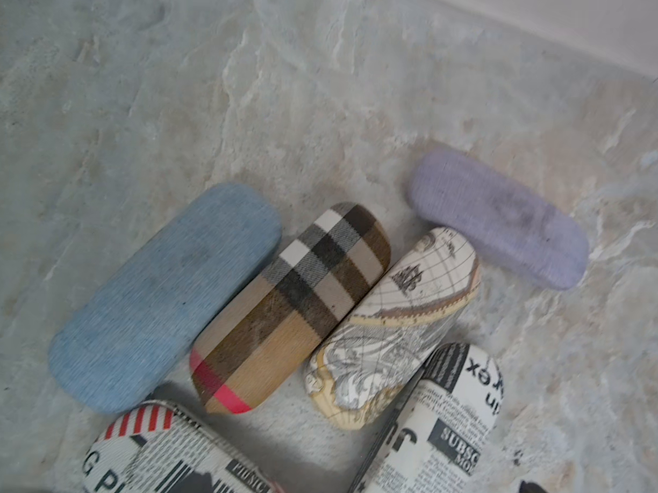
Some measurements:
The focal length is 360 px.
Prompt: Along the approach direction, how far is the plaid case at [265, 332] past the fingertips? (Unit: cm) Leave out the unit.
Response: 12.3

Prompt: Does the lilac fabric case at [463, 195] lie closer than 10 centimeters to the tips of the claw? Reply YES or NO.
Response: NO

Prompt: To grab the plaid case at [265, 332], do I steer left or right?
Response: left

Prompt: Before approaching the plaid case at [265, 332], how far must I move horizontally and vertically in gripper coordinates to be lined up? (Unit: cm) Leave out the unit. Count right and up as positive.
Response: -6.3, -4.0

